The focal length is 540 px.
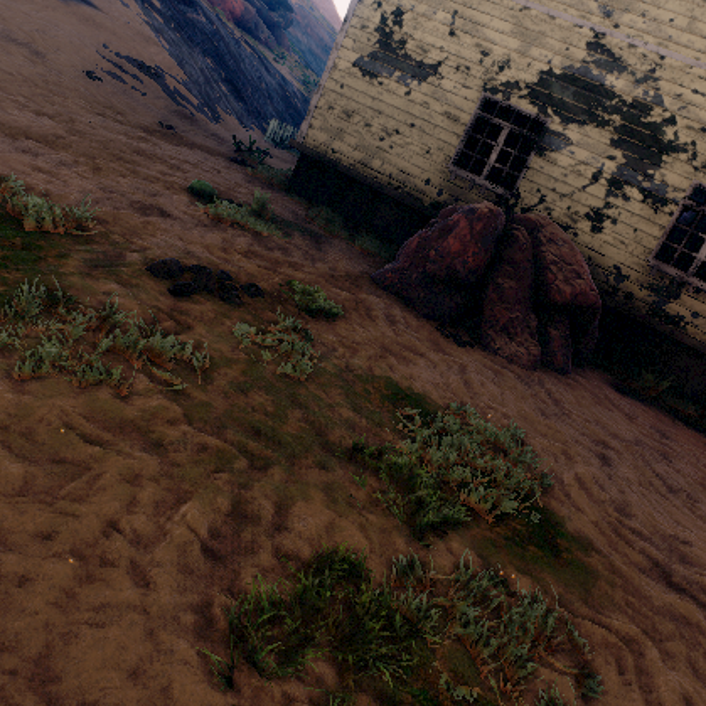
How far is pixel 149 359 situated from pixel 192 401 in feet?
1.40

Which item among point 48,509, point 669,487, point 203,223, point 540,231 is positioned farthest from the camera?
point 540,231

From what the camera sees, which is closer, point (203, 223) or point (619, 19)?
point (203, 223)

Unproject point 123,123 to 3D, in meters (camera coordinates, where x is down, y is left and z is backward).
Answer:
(-4.38, 4.27, -10.44)

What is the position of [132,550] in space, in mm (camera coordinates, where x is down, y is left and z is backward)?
(659, 734, -2014)

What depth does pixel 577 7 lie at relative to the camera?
27.7 feet

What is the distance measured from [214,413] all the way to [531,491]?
2095 millimetres

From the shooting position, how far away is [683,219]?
8404 millimetres

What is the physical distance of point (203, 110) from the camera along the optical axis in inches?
615

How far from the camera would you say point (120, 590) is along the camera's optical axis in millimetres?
1864

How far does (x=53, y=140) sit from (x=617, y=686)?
777cm

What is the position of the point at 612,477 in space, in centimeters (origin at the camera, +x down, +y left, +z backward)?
(102, -216, -434)

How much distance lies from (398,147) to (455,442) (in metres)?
8.17

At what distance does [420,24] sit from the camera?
974 cm

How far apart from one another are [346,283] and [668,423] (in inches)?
184

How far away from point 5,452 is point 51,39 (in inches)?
523

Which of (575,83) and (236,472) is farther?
(575,83)

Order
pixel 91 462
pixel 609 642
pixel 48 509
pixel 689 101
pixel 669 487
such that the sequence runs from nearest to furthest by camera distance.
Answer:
pixel 48 509
pixel 91 462
pixel 609 642
pixel 669 487
pixel 689 101

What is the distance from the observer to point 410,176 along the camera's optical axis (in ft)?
33.8

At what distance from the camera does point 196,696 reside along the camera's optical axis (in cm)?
166

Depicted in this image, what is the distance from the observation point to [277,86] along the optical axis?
2825 cm

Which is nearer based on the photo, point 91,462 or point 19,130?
point 91,462

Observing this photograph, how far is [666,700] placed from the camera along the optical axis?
7.54 feet
